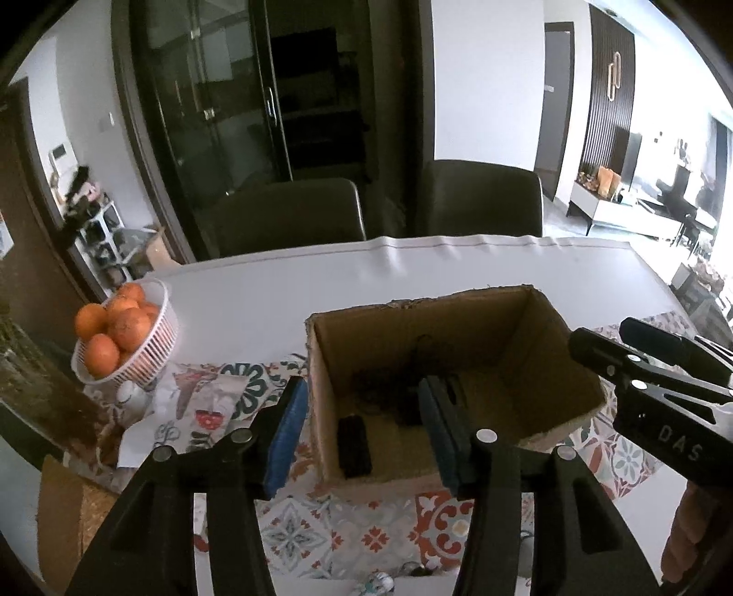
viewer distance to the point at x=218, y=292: 51.8 cm
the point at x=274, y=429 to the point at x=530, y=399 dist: 30.4 cm
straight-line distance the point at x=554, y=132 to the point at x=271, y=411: 362.1 cm
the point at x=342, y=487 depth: 14.8 cm
